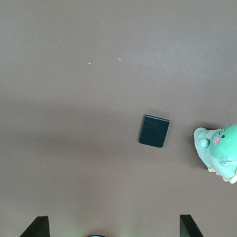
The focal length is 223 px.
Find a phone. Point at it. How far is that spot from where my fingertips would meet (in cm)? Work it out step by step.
Where the fingertips would meet: at (114, 219), depth: about 16.4 cm
Phone: at (154, 131), depth: about 63.6 cm
Ahead = object depth - fingertip depth = 63.6 - 16.4 = 47.2 cm
Right of the fingertips: about 8.2 cm
Down from the fingertips: about -8.1 cm
Straight-line distance = sqrt(ahead^2 + right^2 + down^2) = sqrt(47.2^2 + 8.2^2 + (-8.1)^2) = 48.6 cm
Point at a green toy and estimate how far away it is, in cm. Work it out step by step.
Location: (226, 150)
Edge pixels: (224, 127), (230, 183)
Size in pixels = sqrt((230 - 224)^2 + (183 - 127)^2) = 56 px
Real size: about 13.0 cm
Distance = focal length * real size / size in pixels = 223 * 13.0 / 56 = 51.8 cm
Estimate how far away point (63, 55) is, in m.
0.600
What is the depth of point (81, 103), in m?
0.633
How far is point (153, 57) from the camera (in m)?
0.594
